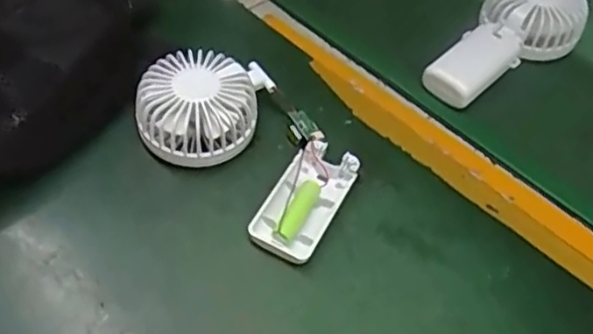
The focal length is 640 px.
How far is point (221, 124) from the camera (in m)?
0.433
